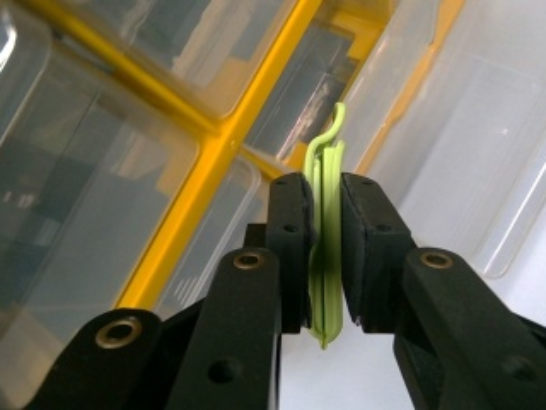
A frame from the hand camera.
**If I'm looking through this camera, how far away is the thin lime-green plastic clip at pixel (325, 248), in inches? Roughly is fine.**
Approximately 4in.

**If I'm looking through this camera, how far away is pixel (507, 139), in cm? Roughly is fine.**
Estimated at 29cm.

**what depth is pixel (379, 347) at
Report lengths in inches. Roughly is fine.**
Its depth is about 12in.

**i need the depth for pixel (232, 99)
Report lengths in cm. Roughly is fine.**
The depth is 14cm.

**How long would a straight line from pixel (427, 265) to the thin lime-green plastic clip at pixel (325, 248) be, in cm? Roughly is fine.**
That's roughly 4cm.

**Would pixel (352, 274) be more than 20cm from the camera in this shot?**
No.

